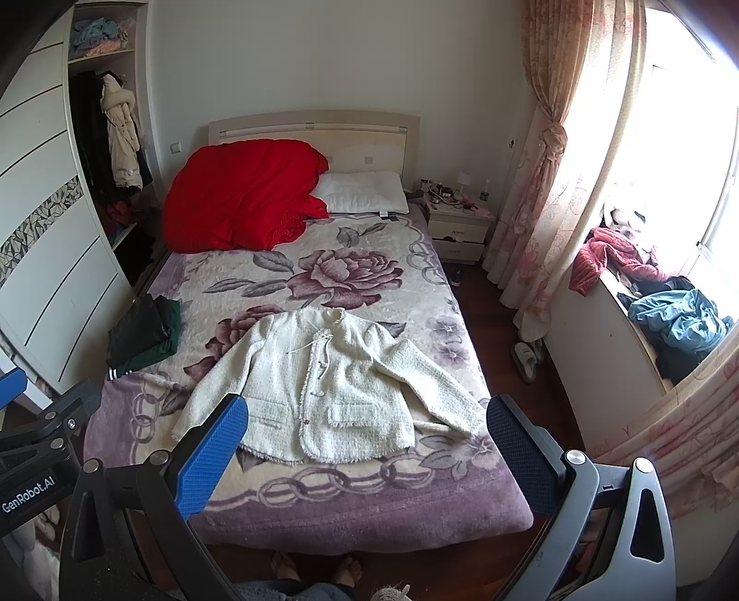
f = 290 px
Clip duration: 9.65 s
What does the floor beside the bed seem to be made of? The floor seems to be made of dark reddish-brown wood.
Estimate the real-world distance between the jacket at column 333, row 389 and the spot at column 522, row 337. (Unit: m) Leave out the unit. 1.20
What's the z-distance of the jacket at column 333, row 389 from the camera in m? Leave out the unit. 0.76
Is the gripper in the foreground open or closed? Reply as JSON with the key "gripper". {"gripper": "open"}
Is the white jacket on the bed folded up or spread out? Spread out flat
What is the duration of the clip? 9.65 s
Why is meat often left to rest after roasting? Resting lets the juices settle back into the meat so fewer run out when it is cut.
